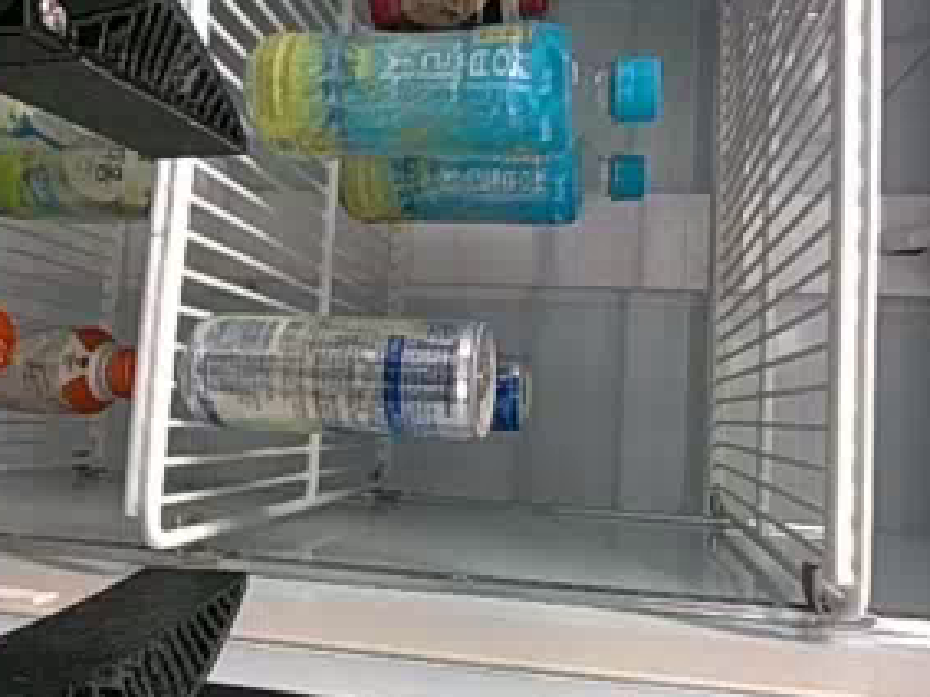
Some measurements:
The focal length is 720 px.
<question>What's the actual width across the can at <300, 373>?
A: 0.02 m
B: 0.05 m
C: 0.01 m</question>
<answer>B</answer>
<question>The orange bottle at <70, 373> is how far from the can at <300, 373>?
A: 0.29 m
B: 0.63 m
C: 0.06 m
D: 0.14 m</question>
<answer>A</answer>
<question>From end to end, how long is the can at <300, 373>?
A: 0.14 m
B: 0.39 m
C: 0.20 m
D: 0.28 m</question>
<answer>A</answer>
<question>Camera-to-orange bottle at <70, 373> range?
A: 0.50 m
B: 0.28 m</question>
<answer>A</answer>
